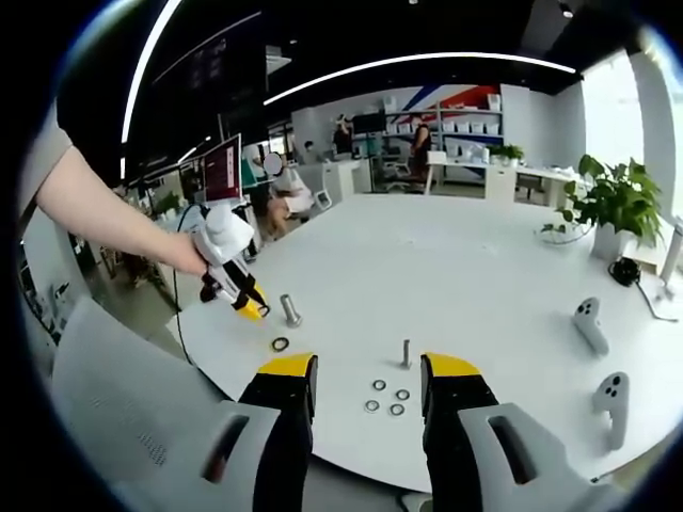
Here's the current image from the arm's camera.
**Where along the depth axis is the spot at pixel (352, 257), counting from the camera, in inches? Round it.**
25 in.

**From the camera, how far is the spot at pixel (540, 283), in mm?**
403 mm.

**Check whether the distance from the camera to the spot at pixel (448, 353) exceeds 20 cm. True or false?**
True.

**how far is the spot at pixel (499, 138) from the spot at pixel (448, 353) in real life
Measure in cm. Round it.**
562 cm.

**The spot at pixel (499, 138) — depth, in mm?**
3954 mm.

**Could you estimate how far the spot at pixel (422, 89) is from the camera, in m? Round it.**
4.51 m.

